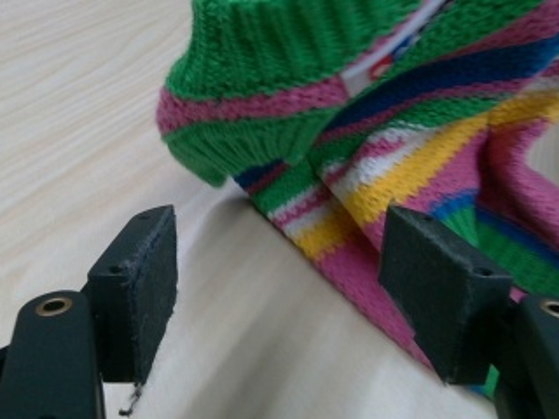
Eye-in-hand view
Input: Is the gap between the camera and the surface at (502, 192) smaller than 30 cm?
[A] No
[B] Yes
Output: [B]
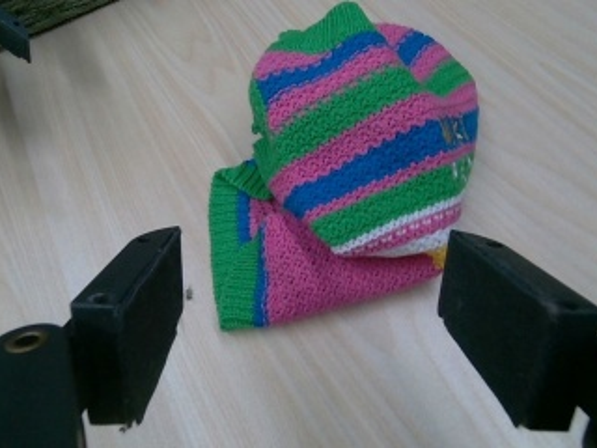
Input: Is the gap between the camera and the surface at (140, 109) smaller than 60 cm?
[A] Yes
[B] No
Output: [A]
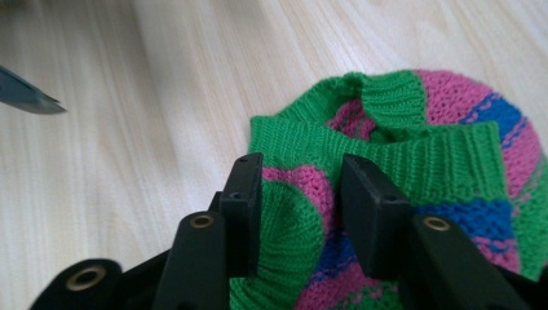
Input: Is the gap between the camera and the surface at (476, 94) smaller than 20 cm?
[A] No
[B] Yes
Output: [B]
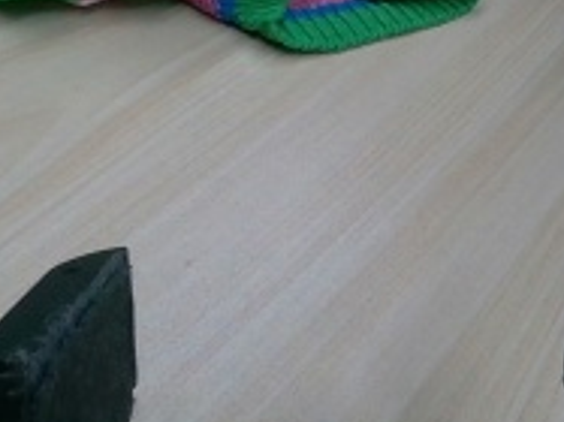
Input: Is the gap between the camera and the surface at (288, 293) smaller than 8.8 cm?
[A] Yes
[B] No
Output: [B]
